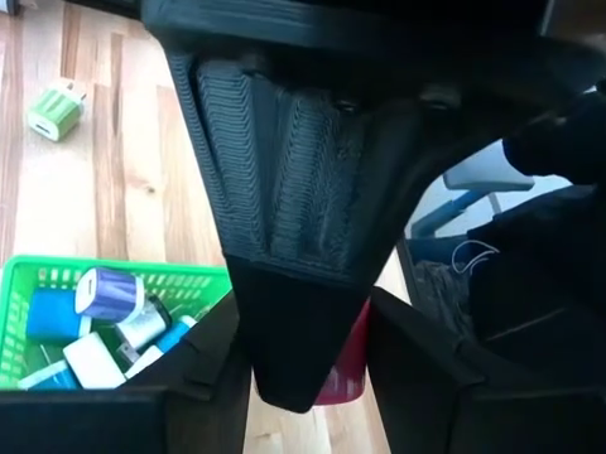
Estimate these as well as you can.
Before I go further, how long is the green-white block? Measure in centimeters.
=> Approximately 4.6 centimeters.
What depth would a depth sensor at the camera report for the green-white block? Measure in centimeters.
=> Approximately 33.0 centimeters.
